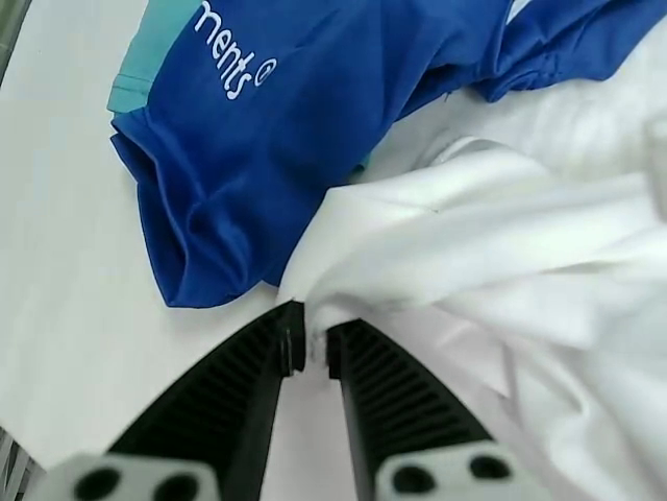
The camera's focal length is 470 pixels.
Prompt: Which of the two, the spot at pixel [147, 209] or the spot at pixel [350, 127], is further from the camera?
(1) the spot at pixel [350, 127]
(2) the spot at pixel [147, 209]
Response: 2

